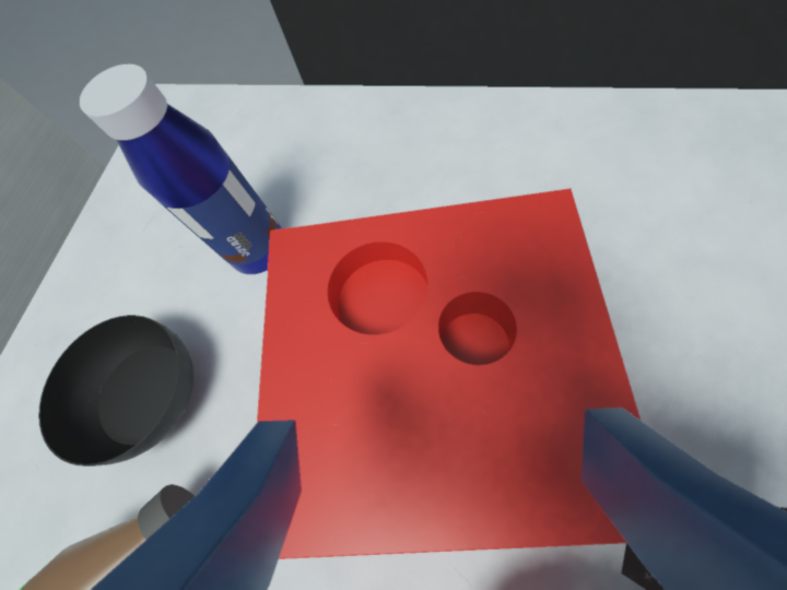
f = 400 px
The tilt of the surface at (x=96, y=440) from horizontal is 51 degrees.
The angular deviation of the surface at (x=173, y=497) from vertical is 0 degrees.
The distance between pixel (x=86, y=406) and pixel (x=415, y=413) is 21.8 centimeters.
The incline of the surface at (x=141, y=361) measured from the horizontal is 0 degrees.
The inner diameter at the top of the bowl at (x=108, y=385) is 8.2 centimeters.
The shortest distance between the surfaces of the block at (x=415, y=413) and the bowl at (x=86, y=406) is 6.4 centimeters.
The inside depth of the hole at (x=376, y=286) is 1.9 centimeters.
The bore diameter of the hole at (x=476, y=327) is 3.3 centimeters.
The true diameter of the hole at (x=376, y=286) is 4.7 centimeters.
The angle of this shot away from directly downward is 25 degrees.
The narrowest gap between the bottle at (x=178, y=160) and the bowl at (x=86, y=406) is 5.4 centimeters.
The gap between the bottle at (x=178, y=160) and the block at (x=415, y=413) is 3.2 centimeters.
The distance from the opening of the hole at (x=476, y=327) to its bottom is 2.8 centimeters.
